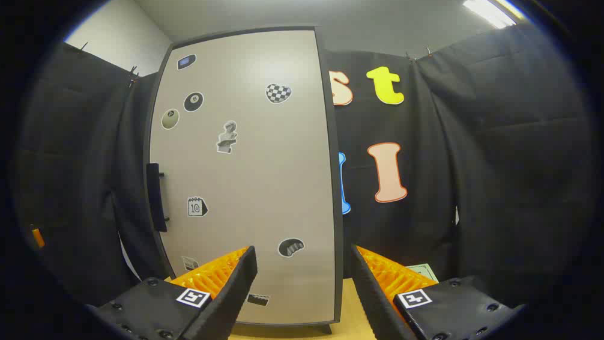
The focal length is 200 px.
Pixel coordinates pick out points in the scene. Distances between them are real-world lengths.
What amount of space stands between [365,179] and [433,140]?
0.433 meters

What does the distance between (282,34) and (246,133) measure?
0.272m

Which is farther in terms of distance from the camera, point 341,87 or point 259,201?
point 341,87

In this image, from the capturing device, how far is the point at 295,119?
0.316 m

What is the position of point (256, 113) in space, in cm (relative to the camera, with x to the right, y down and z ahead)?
(-7.9, -11.2, 31.5)

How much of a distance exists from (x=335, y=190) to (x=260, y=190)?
0.406 feet

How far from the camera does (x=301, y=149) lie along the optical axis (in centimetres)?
31.5

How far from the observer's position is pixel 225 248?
0.310m

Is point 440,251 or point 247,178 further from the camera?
point 440,251

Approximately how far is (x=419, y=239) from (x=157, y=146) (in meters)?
1.129

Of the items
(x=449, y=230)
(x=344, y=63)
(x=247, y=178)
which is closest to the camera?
(x=247, y=178)

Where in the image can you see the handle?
[156,197]

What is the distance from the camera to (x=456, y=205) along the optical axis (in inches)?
25.14

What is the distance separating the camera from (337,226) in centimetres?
31.4

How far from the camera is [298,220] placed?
0.315 meters

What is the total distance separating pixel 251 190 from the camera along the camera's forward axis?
0.313m

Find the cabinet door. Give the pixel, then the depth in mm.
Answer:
[255,188], 313 mm

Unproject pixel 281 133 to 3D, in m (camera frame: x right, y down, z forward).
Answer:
(-0.035, -0.069, 0.315)

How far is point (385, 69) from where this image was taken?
3.099 ft
